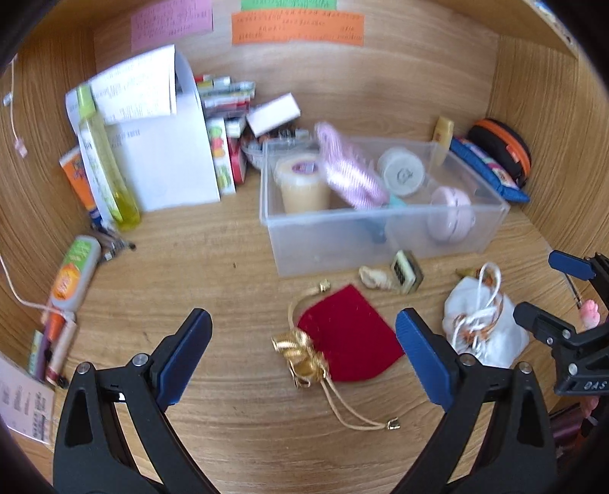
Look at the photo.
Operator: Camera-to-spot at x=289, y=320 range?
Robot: The spot at x=289, y=320 lies at roughly 18.5 cm from the camera.
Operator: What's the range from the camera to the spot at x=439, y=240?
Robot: The z-distance from the camera to the spot at x=439, y=240 is 20.9 cm.
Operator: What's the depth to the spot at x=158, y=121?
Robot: The spot at x=158, y=121 is at a depth of 21.3 cm.
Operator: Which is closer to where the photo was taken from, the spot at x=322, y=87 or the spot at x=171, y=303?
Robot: Out of the spot at x=322, y=87 and the spot at x=171, y=303, closest to the camera is the spot at x=171, y=303.
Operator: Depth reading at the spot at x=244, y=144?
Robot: The spot at x=244, y=144 sits 30.3 cm from the camera.
